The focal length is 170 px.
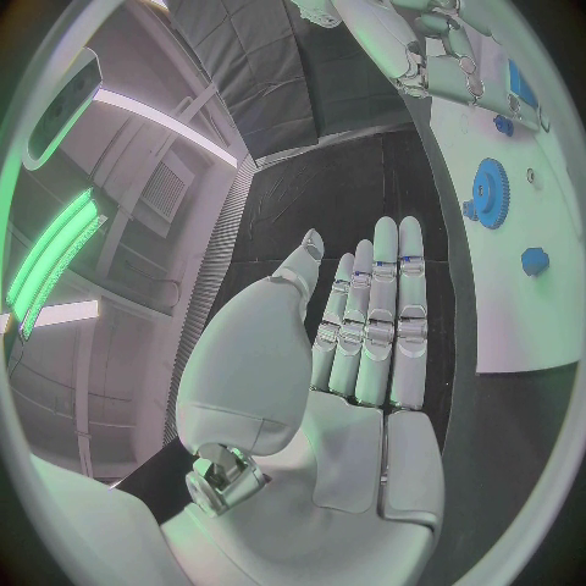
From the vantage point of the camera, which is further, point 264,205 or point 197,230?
point 197,230

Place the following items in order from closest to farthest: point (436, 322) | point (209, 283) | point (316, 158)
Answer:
point (436, 322)
point (316, 158)
point (209, 283)

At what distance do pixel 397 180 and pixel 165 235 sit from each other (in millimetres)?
2480

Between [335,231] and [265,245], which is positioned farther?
[265,245]

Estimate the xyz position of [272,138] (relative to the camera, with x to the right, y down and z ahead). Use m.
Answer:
(-0.179, -1.007, 1.081)

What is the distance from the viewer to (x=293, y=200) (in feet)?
3.39

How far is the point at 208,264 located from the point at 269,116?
1168 mm

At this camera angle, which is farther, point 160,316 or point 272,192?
point 160,316

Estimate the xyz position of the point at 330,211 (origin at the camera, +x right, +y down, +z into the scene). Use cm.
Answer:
(19.7, -38.3, 87.1)

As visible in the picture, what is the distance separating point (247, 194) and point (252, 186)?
0.08 metres

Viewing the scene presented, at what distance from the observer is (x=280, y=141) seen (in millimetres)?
1091

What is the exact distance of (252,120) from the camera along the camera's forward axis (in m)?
0.97

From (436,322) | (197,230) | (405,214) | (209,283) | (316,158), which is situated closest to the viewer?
(436,322)

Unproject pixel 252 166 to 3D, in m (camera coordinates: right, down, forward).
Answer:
(-0.471, -1.133, 1.553)

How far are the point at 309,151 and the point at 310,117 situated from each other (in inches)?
8.90

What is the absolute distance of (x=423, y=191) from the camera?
638mm

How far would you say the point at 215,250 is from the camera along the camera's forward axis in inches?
56.61

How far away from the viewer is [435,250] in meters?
0.58

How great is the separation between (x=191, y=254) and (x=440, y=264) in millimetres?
2178

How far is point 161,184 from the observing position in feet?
5.01

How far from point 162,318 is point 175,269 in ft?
1.61

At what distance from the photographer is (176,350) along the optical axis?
1377 mm

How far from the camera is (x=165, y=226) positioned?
5.564 ft
